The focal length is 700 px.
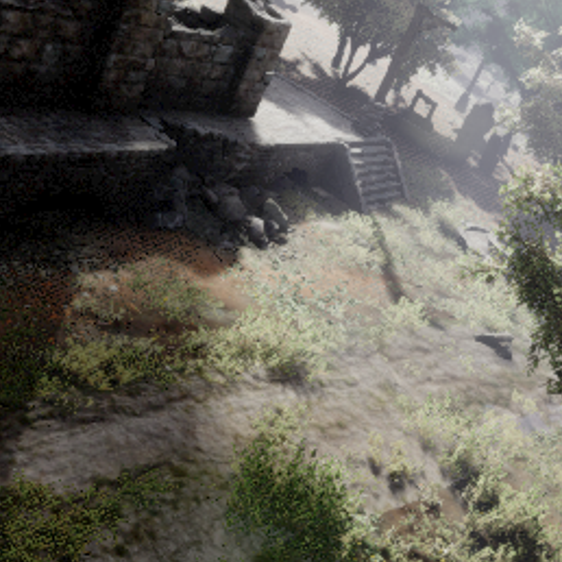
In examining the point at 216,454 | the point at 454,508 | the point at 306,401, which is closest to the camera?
the point at 216,454

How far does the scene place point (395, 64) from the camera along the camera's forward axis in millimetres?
22854

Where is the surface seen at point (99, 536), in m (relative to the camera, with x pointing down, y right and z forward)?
(2.70, -1.85, 8.28)

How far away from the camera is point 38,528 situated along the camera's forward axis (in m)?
8.14

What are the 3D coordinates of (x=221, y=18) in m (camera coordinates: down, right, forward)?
(-7.04, -1.48, 18.56)

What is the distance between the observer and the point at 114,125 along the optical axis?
15270 millimetres

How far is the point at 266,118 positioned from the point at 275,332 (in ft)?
31.5

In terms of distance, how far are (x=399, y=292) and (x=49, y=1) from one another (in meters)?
10.2

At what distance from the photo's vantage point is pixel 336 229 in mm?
19546

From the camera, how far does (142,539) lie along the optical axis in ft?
27.9

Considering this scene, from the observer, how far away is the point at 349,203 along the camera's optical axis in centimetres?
2163

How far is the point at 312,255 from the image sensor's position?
17.2 metres

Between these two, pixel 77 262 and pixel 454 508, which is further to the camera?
pixel 77 262

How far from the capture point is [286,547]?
917 cm

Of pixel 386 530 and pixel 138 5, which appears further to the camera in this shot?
pixel 138 5

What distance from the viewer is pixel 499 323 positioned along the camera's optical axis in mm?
18023

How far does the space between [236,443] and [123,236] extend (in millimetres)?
5728

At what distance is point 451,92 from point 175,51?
39.3 meters

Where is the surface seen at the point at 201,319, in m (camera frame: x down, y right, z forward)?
(0.62, -1.31, 13.16)

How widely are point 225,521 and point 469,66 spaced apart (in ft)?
222

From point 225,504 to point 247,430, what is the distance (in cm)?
164

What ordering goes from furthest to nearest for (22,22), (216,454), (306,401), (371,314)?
(371,314) → (22,22) → (306,401) → (216,454)

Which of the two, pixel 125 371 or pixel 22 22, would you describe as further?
pixel 22 22
